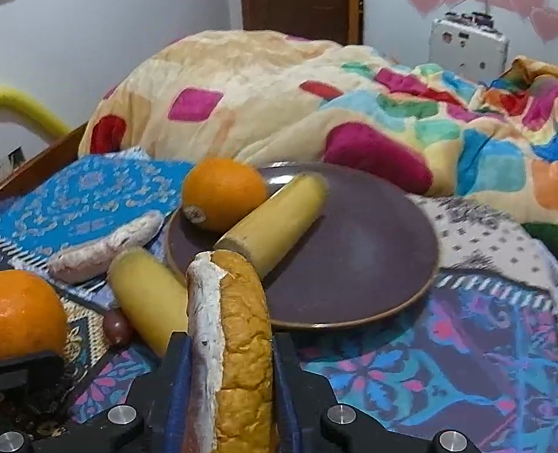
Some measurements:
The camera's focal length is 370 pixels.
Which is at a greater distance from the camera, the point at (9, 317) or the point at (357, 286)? the point at (357, 286)
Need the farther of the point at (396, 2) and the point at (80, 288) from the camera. the point at (396, 2)
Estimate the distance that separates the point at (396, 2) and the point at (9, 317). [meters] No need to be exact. 2.13 m
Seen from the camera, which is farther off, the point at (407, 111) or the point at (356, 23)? the point at (356, 23)
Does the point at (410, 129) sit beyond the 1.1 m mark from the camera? nope
